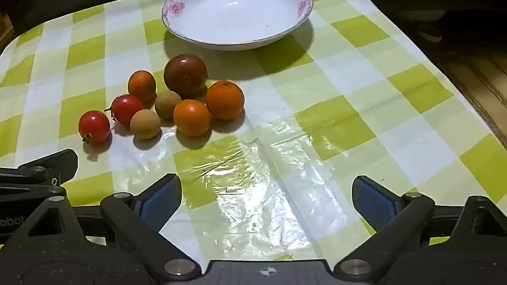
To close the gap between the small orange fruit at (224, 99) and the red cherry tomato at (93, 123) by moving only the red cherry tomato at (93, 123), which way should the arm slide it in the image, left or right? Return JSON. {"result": "right"}
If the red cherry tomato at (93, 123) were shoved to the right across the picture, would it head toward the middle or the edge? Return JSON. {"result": "the middle"}
